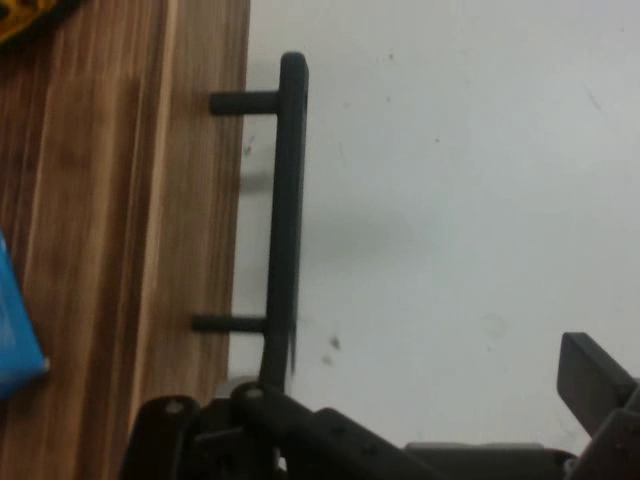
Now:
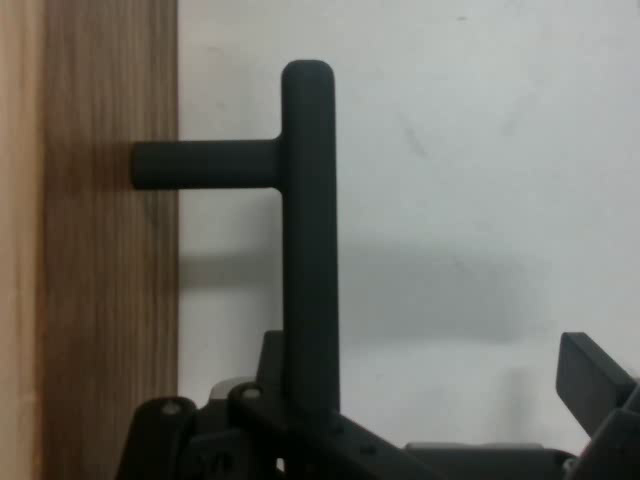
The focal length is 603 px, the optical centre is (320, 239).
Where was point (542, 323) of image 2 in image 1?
out of view
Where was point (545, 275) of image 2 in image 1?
out of view
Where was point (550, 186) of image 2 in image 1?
out of view
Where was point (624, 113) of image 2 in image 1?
out of view
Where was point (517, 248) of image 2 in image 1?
out of view
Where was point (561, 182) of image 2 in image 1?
out of view
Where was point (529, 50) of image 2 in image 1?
out of view
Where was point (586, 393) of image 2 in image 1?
on the gripper
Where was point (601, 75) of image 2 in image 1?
out of view
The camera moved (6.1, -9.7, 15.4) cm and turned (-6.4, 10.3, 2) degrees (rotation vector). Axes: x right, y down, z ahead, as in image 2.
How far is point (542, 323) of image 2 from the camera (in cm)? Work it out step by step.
Match in image 1: out of view, so can't triangulate
Depth ~ 22.1 cm
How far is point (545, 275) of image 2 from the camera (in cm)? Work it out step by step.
Match in image 1: out of view, so can't triangulate
Depth ~ 22.3 cm
